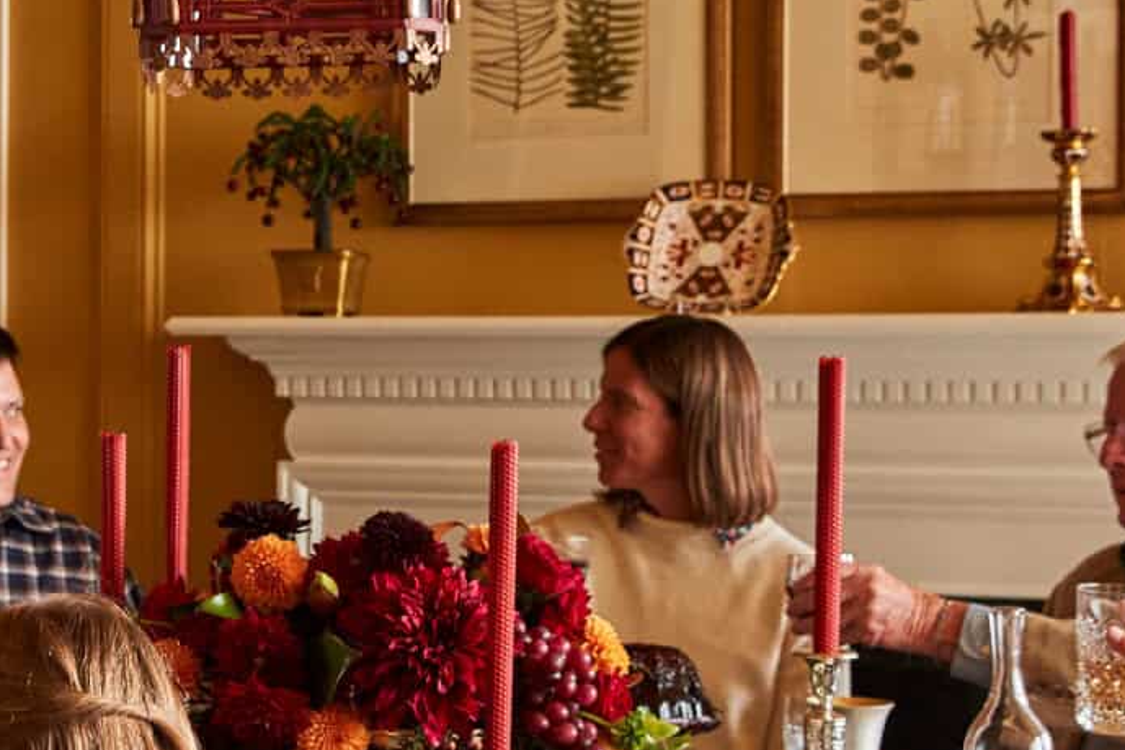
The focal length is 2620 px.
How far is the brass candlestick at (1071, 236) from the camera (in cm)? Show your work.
Endpoints: (1074, 128), (1073, 313)
Real size ≈ 27.8 cm
Apparent size = √((1074 − 1073)² + (313 − 128)²) = 185 px
Depth = focal length × real size ÷ apparent size = 2620 × 27.8 ÷ 185 = 393.7 cm
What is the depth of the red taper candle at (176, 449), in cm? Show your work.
Endpoints: (179, 341), (176, 585)
Real size ≈ 22.5 cm
Apparent size = √((179 − 176)² + (585 − 341)²) = 244 px
Depth = focal length × real size ÷ apparent size = 2620 × 22.5 ÷ 244 = 241.6 cm
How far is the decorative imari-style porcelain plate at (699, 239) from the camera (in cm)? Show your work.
Endpoints: (623, 248), (797, 248)
Real size ≈ 28.0 cm
Apparent size = 797 − 623 = 174 px
Depth = focal length × real size ÷ apparent size = 2620 × 28.0 ÷ 174 = 421.6 cm
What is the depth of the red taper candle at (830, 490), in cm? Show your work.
Endpoints: (834, 355), (826, 660)
Real size ≈ 25.4 cm
Apparent size = √((834 − 826)² + (660 − 355)²) = 305 px
Depth = focal length × real size ÷ apparent size = 2620 × 25.4 ÷ 305 = 218.2 cm
